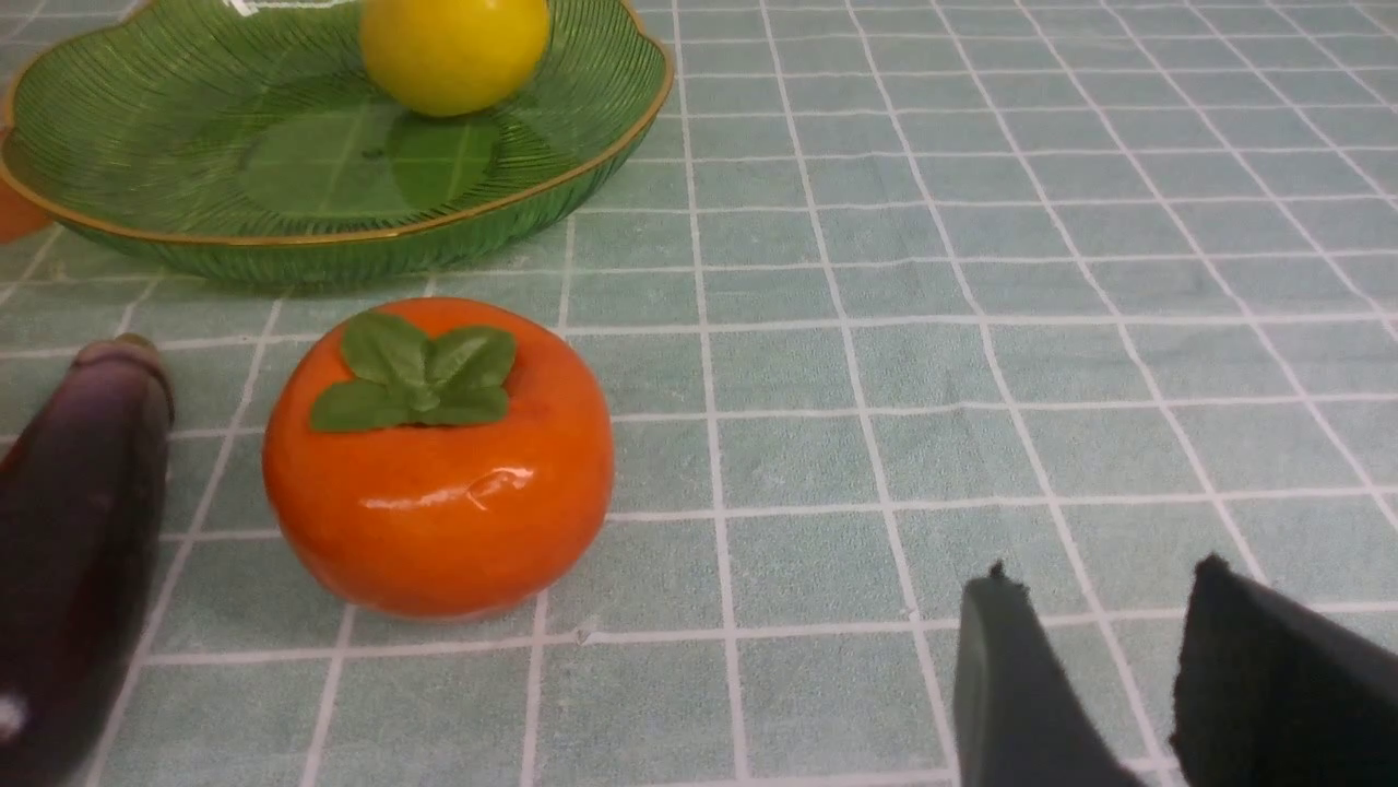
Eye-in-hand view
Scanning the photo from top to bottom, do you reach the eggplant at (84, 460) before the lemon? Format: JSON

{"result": "no"}

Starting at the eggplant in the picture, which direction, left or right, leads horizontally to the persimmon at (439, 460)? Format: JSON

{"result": "right"}

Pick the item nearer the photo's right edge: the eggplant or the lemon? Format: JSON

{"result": "the lemon"}

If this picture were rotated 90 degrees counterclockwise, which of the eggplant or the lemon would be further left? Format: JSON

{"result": "the lemon"}

